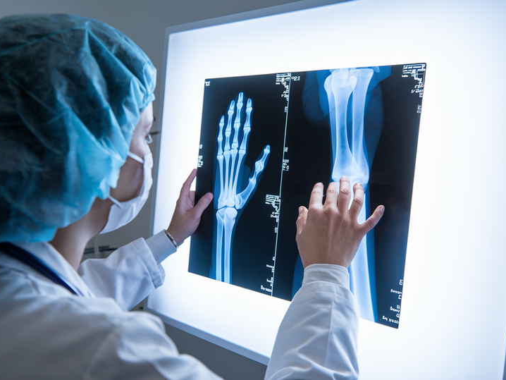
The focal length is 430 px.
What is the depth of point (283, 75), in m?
0.668
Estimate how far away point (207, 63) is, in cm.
77.4
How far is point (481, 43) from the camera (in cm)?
50.1
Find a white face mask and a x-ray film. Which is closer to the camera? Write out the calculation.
White face mask: pixel (133, 204), depth ≈ 54.9 cm
X-ray film: pixel (299, 156), depth ≈ 64.1 cm
Compare the depths: 54.9 < 64.1
Closer to the camera: white face mask
